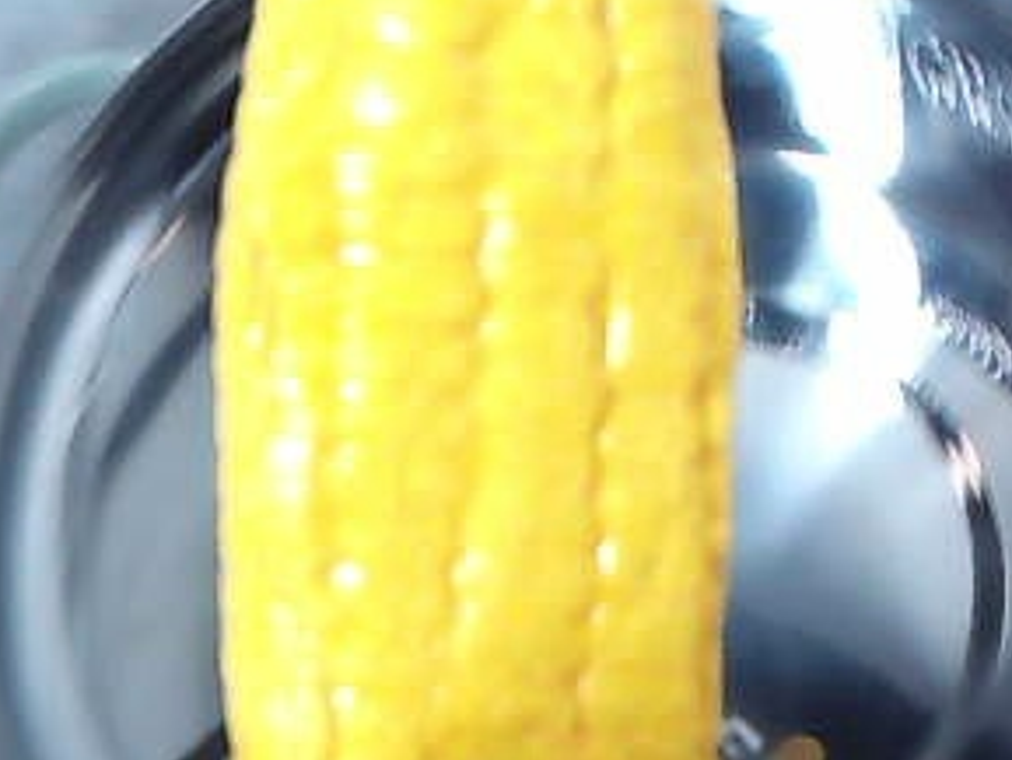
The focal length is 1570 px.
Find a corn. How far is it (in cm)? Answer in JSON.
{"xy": [477, 250], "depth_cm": 10.0}
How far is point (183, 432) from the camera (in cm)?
31.4
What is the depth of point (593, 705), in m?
0.10
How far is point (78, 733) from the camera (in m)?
0.27
